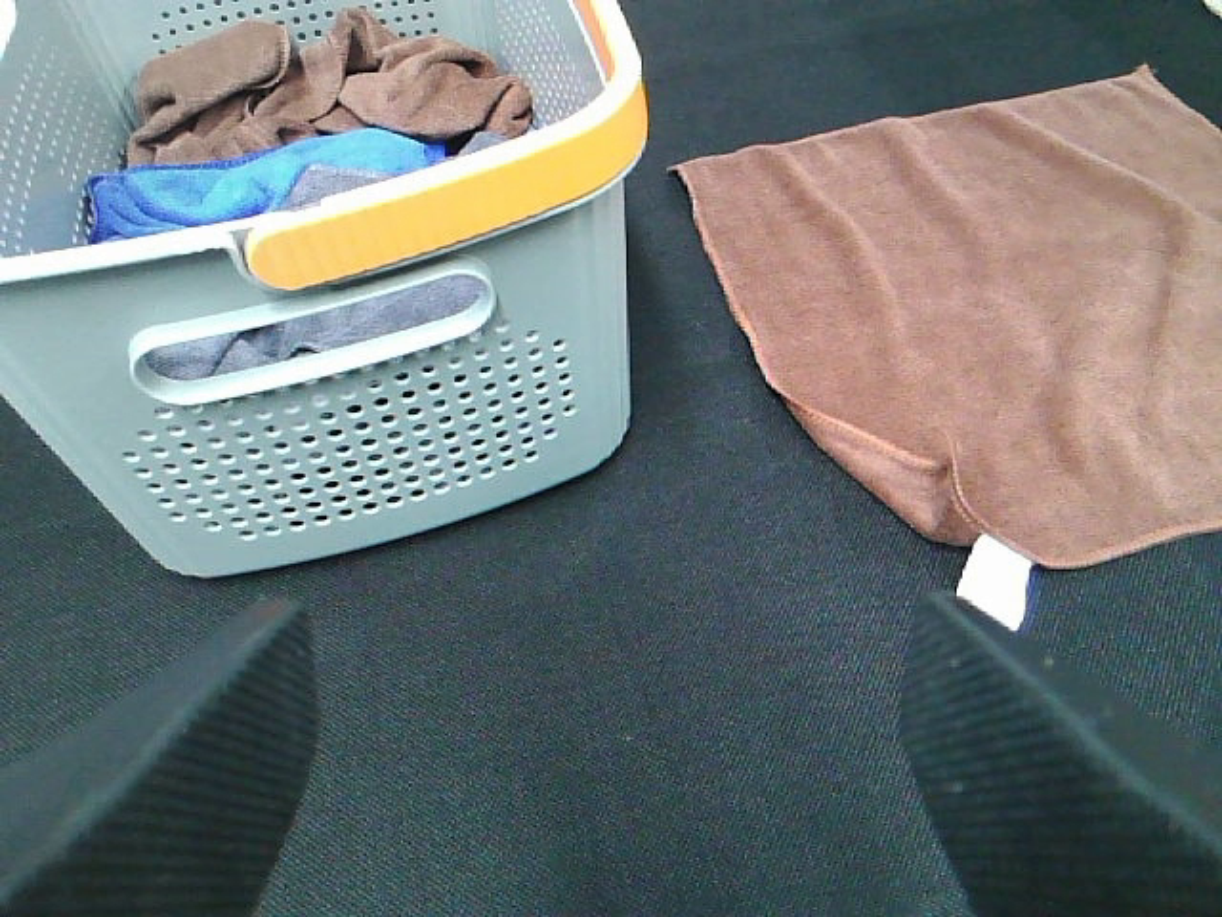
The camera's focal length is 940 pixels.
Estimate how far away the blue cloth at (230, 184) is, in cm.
49.3
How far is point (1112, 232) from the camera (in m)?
0.54
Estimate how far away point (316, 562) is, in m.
0.43
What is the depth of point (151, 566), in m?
0.44
